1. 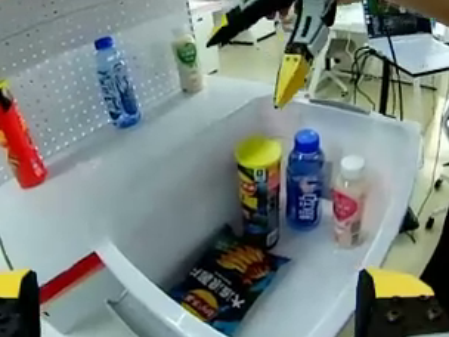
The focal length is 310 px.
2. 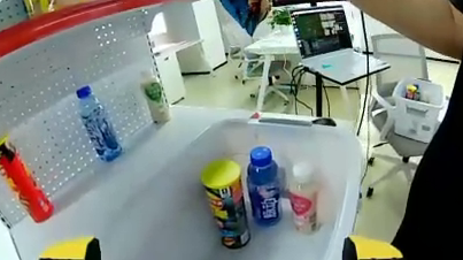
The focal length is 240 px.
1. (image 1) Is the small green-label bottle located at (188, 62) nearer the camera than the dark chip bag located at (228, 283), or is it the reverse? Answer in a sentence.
Comparing the small green-label bottle located at (188, 62) and the dark chip bag located at (228, 283), the smaller distance from the camera belongs to the dark chip bag.
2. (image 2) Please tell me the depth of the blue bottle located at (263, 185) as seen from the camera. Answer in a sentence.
The range from the camera to the blue bottle located at (263, 185) is 17.6 inches.
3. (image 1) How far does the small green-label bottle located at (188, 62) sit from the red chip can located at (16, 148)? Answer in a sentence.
Going straight from the red chip can located at (16, 148) to the small green-label bottle located at (188, 62) covers 18.1 inches.
